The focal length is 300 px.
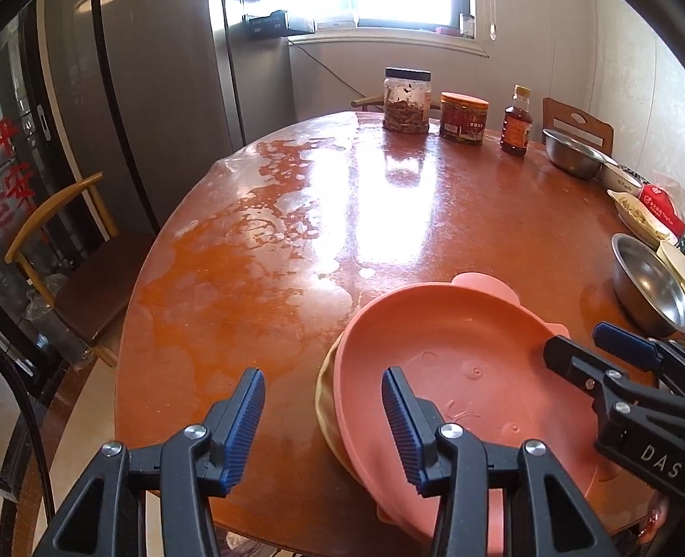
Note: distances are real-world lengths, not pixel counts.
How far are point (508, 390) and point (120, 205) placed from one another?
1442mm

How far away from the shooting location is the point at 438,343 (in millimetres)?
160

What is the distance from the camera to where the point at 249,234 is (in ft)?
0.911

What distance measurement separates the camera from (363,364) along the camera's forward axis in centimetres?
14.3

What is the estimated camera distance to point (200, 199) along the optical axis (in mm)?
343

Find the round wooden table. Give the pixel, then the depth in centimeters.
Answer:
[328, 212], 30.3 centimeters

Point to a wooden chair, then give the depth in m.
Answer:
(73, 256), 1.061 m

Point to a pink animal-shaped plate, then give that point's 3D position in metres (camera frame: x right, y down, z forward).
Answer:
(453, 376), at (0.062, 0.052, 0.147)

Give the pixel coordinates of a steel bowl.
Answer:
(648, 284)

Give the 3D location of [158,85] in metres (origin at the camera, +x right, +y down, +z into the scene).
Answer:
(-0.569, -0.631, 0.653)

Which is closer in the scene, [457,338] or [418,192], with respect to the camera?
[457,338]

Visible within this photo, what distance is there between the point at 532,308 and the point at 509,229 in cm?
11.8

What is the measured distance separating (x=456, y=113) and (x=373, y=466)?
596mm

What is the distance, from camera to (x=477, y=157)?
18.17 inches

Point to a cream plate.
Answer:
(325,395)

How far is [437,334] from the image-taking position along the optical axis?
0.533 ft

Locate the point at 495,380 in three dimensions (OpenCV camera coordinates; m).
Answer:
(0.087, 0.055, 0.142)

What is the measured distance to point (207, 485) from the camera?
2.25 inches

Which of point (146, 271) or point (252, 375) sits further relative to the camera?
point (146, 271)

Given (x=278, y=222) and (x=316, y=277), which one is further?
(x=278, y=222)

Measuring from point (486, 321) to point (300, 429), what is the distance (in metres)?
0.124

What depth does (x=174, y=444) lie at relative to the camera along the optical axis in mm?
62

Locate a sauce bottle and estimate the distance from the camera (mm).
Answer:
(516,123), 461 mm
